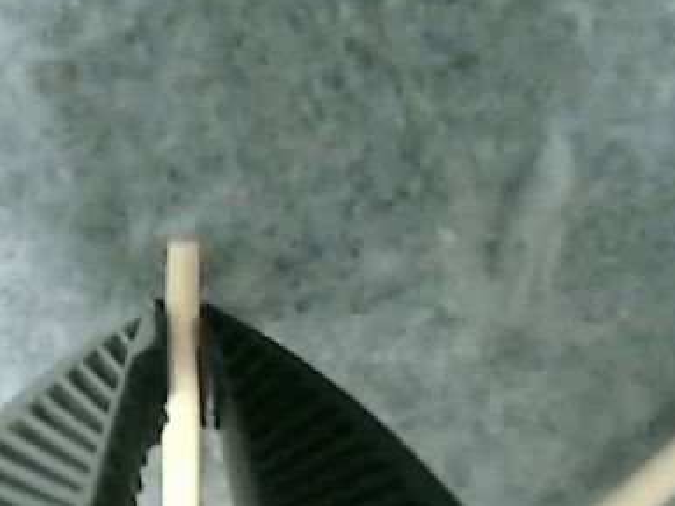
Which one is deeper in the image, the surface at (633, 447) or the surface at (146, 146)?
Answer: surface at (633, 447)
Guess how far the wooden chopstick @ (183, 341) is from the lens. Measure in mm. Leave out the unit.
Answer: 125
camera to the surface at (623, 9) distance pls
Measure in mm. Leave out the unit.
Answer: 113
